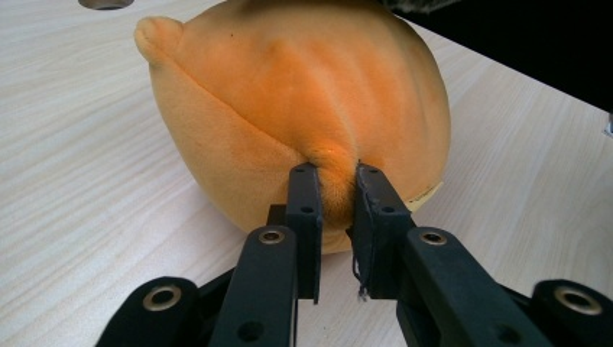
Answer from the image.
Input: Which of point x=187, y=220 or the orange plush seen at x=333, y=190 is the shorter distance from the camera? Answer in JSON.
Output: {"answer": "orange plush seen at x=333, y=190"}
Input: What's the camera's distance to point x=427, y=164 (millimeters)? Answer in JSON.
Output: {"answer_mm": 118}
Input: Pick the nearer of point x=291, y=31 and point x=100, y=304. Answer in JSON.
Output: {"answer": "point x=291, y=31"}
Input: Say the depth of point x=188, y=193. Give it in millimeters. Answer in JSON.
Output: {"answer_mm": 182}
